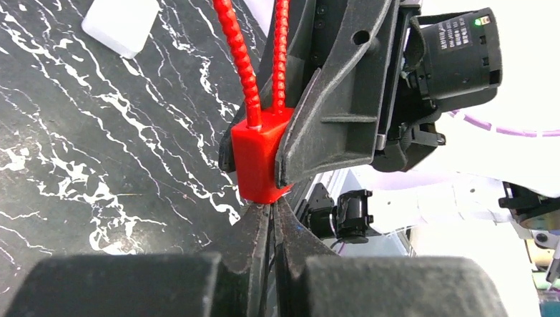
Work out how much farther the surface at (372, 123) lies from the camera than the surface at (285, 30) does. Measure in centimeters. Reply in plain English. The depth gap between the surface at (285, 30) and the farther surface at (372, 123) is 4.0cm.
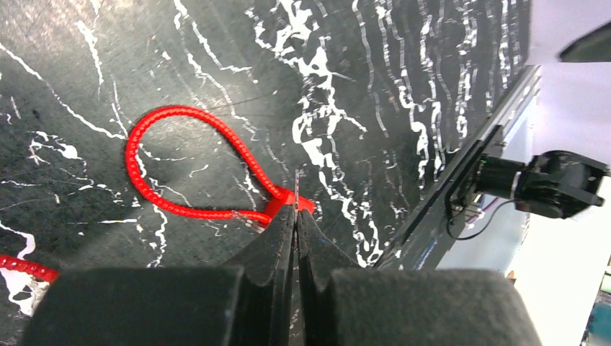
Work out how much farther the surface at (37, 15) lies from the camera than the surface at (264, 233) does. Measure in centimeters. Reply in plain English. The depth gap between the surface at (264, 233) and the farther surface at (37, 15) is 2.4cm.
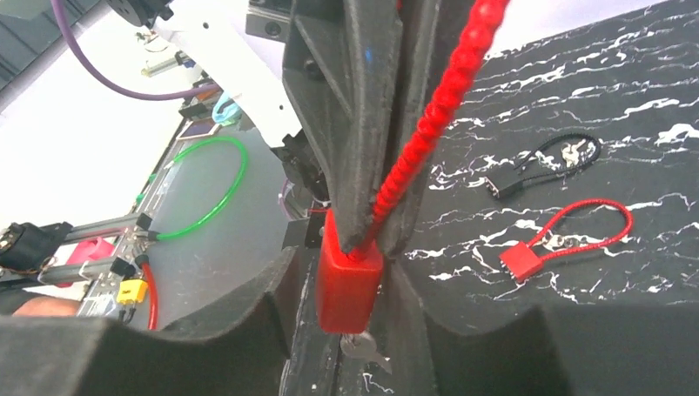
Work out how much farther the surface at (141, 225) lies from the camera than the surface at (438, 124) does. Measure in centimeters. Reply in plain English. The depth gap between the surface at (438, 124) and the farther surface at (141, 225) is 71.3cm.
